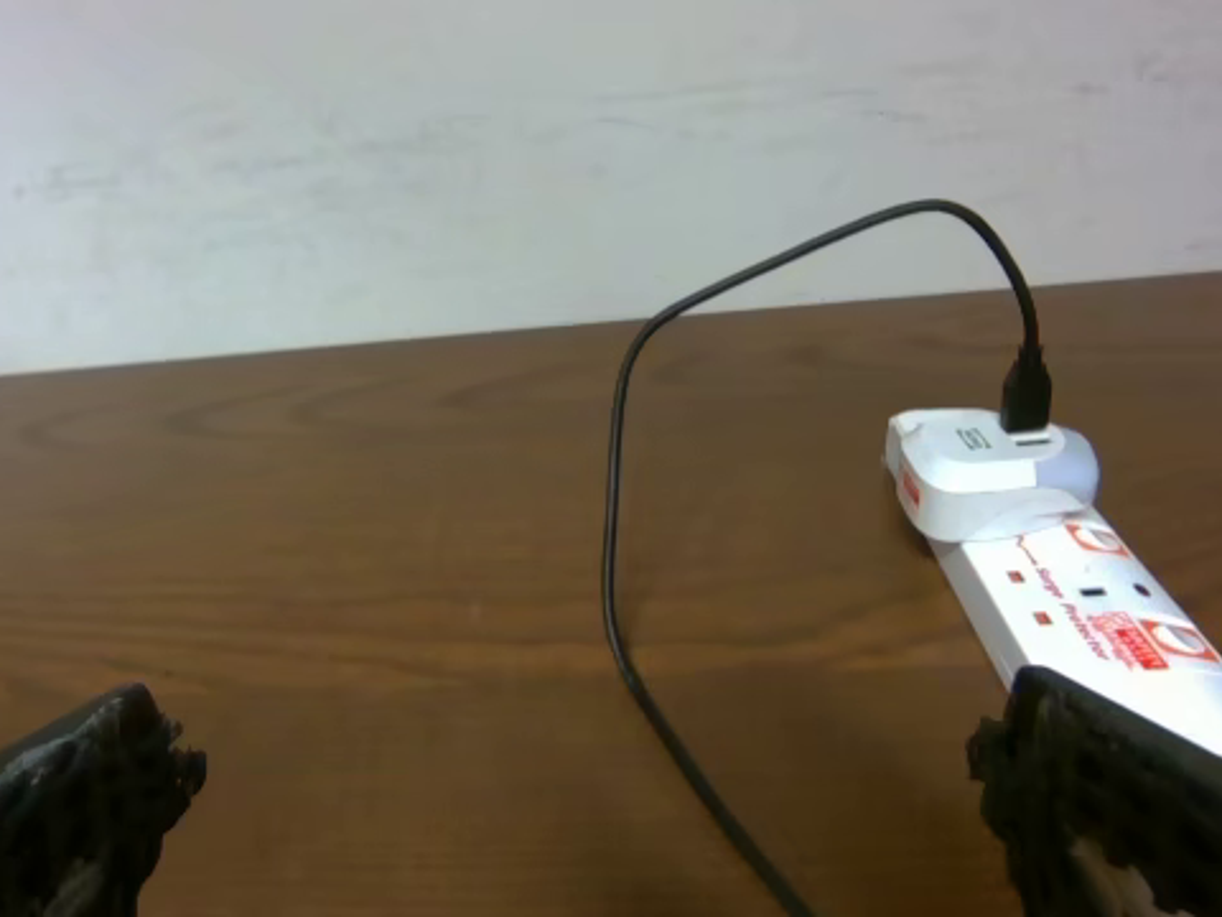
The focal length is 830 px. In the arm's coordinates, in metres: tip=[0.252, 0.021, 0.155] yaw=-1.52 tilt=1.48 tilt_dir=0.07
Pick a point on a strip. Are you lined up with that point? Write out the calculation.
Strip: pixel (1083, 599)
Going straight down, the gripper lands: below the picture
Error right in the picture ≈ 0.169 m
Error up in the picture ≈ 0.170 m
Picture right, in the arm's axes = (cos(yaw), sin(yaw)) = (cos(-1.52), sin(-1.52)) = (0.051, -0.999)
Picture up, in the arm's axes = (-sin(yaw), cos(yaw)) = (0.999, 0.051)
Move = error right × picture right + error up × picture up = 0.169 × (0.051, -0.999) + 0.170 × (0.999, 0.051) = (0.178, -0.160) m
New position = tip + move = (0.252, 0.021) + (0.178, -0.160) = (0.430, -0.139) m
Length of the move = √(0.178² + (-0.160)²) = 0.239 m
Lined up (within 0.02 m)? 0.239 ≥ 0.02, so no
